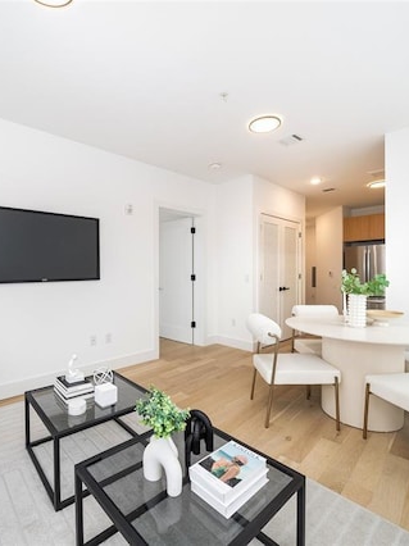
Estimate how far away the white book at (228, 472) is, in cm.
106.6
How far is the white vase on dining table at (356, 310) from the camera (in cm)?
230.1
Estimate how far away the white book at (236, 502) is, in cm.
101.1
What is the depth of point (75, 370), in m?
1.863
